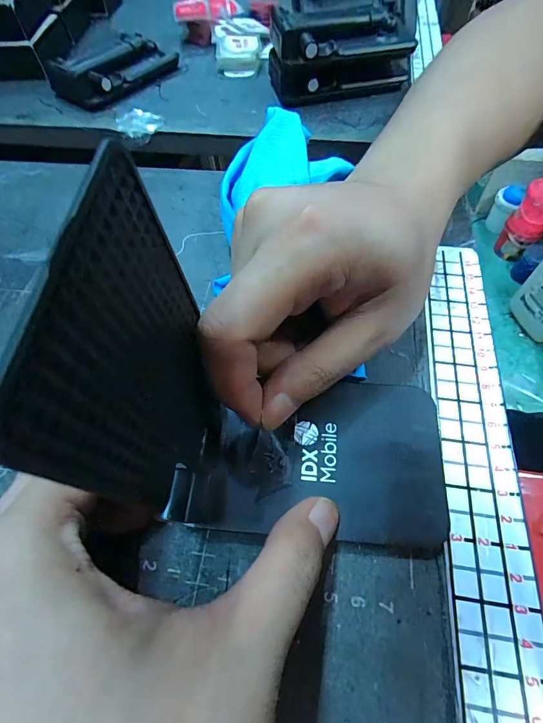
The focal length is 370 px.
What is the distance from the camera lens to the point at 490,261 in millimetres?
1251

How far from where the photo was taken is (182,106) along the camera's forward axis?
1.016 ft

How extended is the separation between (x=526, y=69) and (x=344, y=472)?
249mm

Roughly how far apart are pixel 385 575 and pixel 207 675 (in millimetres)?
80

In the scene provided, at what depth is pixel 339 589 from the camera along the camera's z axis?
0.447 feet

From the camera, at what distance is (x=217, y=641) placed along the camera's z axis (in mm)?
89

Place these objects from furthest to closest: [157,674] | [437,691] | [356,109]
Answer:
[356,109] → [437,691] → [157,674]

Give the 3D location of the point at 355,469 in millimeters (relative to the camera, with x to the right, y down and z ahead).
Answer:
(34, 44, 149)

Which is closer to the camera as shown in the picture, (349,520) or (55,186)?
(349,520)

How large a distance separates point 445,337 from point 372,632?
20.4 cm

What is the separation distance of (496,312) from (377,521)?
121.5 centimetres

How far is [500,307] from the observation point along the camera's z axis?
3.744 feet

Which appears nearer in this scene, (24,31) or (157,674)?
(157,674)

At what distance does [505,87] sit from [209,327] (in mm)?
228

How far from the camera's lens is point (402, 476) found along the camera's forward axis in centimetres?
14.9

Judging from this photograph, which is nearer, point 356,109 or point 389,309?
point 389,309

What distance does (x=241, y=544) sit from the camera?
145mm

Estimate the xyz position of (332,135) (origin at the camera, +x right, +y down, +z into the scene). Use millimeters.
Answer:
(47, -173, 281)

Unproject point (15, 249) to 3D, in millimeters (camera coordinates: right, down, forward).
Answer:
(-164, -71, 234)

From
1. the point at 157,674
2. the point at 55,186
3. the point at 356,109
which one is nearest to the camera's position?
the point at 157,674

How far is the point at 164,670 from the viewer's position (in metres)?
0.081

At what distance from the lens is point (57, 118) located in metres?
0.305

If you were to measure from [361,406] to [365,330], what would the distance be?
0.037 m
